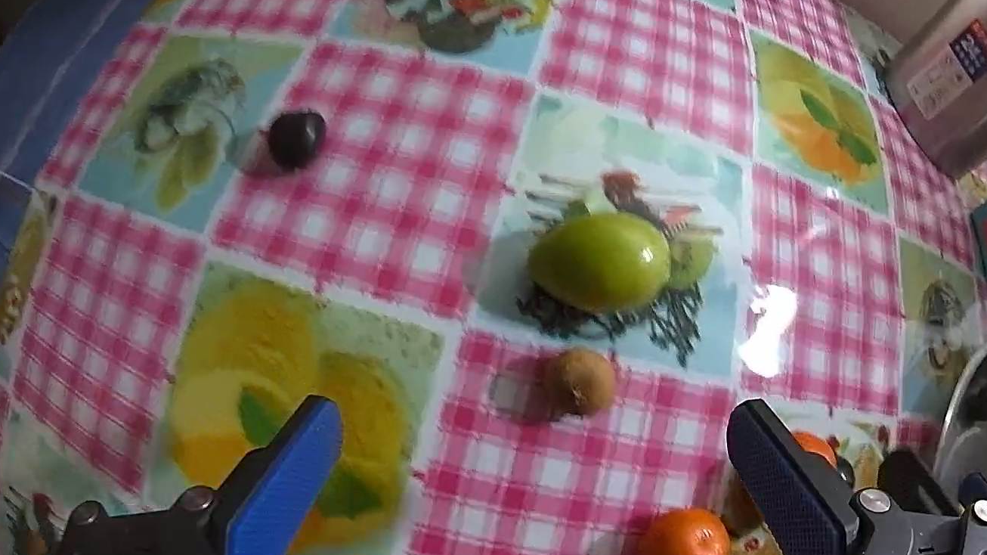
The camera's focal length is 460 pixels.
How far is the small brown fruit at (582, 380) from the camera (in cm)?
16.4
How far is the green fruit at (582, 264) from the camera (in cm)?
17.5
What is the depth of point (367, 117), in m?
0.20
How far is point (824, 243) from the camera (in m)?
0.22
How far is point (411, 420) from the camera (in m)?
0.17
